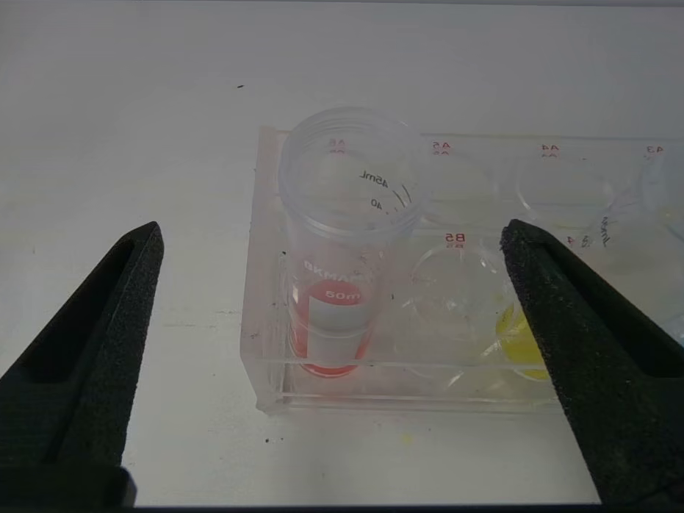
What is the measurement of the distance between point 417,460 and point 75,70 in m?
0.286

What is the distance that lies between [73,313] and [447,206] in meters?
0.192

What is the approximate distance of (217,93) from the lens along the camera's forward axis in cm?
27.2

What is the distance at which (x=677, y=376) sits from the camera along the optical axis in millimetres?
81

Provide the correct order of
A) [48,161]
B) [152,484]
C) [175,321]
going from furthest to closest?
[48,161]
[175,321]
[152,484]

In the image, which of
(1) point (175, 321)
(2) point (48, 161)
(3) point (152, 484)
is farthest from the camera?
(2) point (48, 161)

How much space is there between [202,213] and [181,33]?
0.139 metres

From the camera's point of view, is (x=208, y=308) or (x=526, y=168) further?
(x=526, y=168)

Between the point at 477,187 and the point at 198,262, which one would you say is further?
the point at 477,187

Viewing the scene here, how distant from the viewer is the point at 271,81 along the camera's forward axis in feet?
0.917

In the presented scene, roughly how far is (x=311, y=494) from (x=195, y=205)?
14.4 centimetres

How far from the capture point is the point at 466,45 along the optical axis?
1.000ft

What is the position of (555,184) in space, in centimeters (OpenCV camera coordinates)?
(11.1, -3.7, 25.7)

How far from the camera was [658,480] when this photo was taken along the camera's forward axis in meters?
0.074

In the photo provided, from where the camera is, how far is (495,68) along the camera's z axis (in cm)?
29.7

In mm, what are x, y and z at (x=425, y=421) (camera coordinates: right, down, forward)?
(33, 67, 198)

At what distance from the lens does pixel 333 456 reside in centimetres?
18.8

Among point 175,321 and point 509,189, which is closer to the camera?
point 175,321

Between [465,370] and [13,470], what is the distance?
6.98 inches

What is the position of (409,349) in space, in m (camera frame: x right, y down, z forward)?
(0.028, 0.040, 0.207)

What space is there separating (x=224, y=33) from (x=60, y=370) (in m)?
0.277

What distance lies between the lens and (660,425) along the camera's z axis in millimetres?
73

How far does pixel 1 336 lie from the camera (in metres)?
0.197
